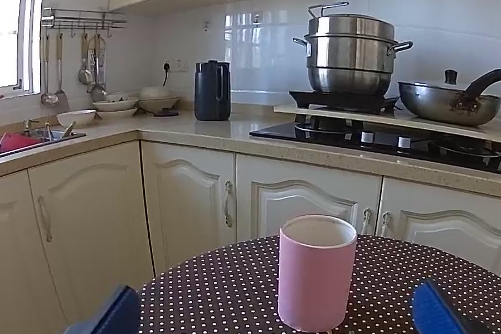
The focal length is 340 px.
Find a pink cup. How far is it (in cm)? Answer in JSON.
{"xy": [320, 296], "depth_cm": 34.3}
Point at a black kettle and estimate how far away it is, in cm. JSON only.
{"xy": [212, 75], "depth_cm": 122.2}
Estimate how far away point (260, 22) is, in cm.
140.7
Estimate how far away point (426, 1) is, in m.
1.056
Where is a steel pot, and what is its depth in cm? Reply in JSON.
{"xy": [441, 103], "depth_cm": 79.8}
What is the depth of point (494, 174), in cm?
68.6
